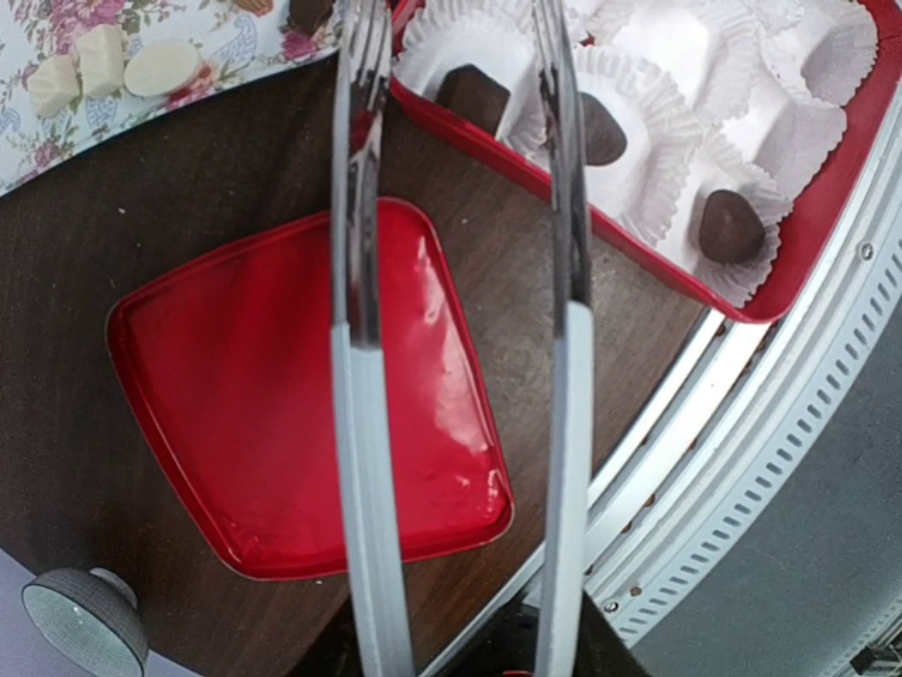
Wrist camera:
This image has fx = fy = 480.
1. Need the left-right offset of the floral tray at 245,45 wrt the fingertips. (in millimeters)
Left: 101 mm
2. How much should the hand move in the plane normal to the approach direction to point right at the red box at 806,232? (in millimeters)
Right: 145 mm, then up: 67 mm
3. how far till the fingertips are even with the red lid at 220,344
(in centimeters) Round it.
14 cm
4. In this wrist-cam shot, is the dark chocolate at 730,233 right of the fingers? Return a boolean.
True
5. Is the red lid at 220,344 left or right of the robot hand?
Left
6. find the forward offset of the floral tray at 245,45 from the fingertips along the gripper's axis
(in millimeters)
148 mm
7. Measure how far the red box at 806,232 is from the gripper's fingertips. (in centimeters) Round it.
19 cm
